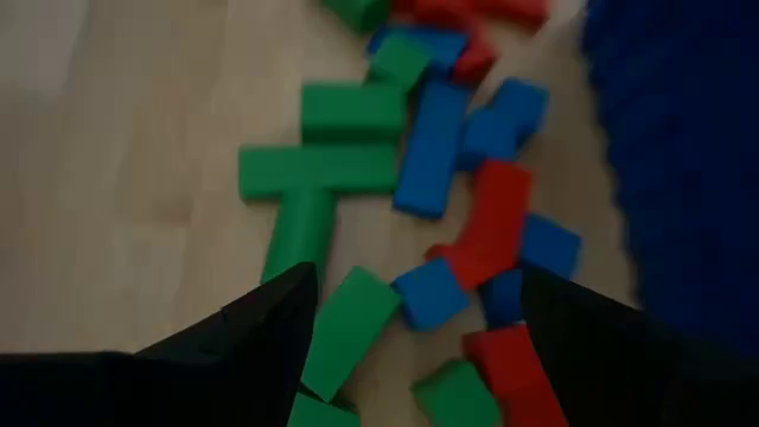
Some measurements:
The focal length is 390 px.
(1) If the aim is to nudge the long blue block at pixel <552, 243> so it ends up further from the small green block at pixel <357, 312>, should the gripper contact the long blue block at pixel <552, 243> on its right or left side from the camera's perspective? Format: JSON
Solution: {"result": "left"}
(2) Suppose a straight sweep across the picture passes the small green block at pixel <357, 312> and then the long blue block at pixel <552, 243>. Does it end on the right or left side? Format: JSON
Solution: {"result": "right"}
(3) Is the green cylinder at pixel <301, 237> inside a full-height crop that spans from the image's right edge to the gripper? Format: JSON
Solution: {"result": "no"}
